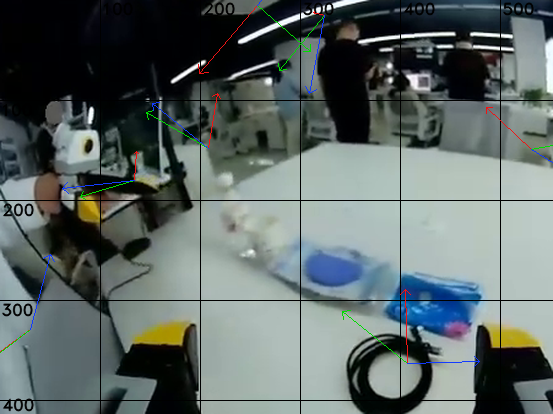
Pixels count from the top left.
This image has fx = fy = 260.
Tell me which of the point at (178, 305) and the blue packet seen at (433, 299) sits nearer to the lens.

The blue packet seen at (433, 299) sits closer.

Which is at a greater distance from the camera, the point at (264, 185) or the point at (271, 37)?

I'd go with the point at (271, 37).

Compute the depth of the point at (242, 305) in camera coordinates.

Depth: 42.4 centimetres.

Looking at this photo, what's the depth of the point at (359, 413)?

Estimated at 21.1 centimetres.

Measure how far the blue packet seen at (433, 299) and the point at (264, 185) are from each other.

~71.6 centimetres

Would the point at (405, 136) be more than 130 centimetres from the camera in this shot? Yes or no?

yes

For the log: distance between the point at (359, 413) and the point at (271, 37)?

It's about 619.4 centimetres.

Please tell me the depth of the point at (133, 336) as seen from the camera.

The point at (133, 336) sits about 39.6 centimetres away.

